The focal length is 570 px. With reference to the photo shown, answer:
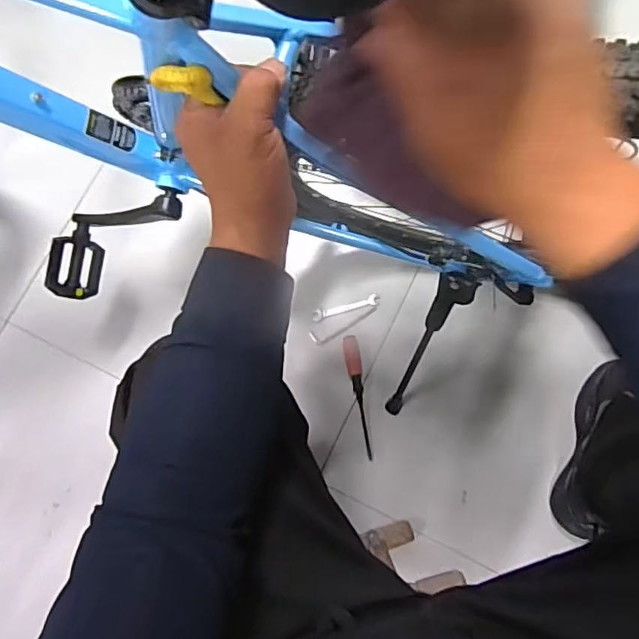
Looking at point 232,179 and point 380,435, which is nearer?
point 232,179

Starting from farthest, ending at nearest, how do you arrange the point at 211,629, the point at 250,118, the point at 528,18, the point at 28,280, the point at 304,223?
the point at 28,280
the point at 304,223
the point at 250,118
the point at 211,629
the point at 528,18

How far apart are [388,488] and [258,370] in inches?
22.26

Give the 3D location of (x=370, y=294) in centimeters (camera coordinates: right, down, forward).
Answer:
(8.8, -4.3, 98.0)

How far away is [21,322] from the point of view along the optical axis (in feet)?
3.203

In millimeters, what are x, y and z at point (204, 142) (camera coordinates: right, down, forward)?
(-75, -115, 370)

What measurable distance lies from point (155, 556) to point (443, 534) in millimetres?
644

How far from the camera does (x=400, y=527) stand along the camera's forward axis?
2.889 ft

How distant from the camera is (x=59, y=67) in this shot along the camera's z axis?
3.492 feet

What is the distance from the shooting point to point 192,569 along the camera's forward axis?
0.343m

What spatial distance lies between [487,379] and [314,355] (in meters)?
0.289

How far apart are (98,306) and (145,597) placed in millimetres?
737

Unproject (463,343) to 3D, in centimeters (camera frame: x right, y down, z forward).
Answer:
(23.9, 4.0, 94.1)

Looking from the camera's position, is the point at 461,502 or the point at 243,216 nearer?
the point at 243,216

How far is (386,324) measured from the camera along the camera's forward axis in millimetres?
962

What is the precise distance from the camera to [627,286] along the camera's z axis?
0.871ft

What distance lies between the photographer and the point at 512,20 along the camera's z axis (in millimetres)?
231

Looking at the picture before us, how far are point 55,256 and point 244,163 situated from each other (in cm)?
52.3

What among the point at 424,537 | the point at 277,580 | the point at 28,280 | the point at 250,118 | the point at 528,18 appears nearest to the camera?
the point at 528,18

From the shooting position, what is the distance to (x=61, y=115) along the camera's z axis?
0.581 m

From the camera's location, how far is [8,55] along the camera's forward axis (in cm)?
111.2

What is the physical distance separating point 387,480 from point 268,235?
0.620 metres

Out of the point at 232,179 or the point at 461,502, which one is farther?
the point at 461,502
